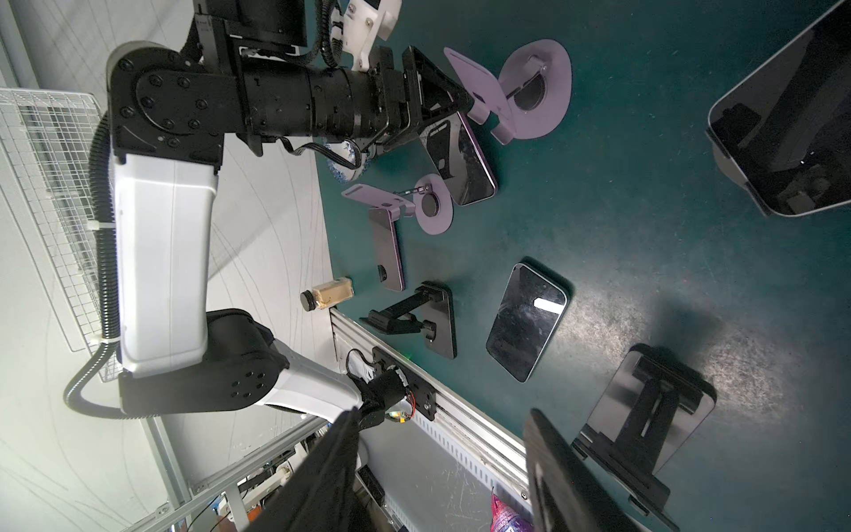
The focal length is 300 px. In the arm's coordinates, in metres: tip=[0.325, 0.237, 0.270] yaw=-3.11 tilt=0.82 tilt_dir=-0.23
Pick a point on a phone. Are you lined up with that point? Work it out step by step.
Phone: pixel (533, 305)
Spot straight below the gripper: (649, 261)
Gap right in the picture ≈ -0.102 m
Gap up in the picture ≈ -0.071 m
Picture right, in the arm's axes = (cos(yaw), sin(yaw)) = (cos(-3.11), sin(-3.11)) = (-1.000, -0.032)
Picture up, in the arm's axes = (-sin(yaw), cos(yaw)) = (0.032, -1.000)
Move = gap right · picture right + gap up · picture up = -0.102 · (-1.000, -0.032) + (-0.071) · (0.032, -1.000) = (0.100, 0.074) m
Goal = tip + move = (0.325, 0.237) + (0.100, 0.074) = (0.425, 0.311) m
Length of the move = √(0.100² + 0.074²) = 0.124 m
Lined up (within 0.02 m)? 0.124 ≥ 0.02, so no
